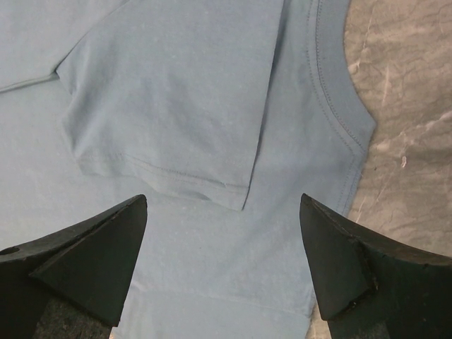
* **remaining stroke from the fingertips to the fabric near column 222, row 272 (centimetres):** 1.8
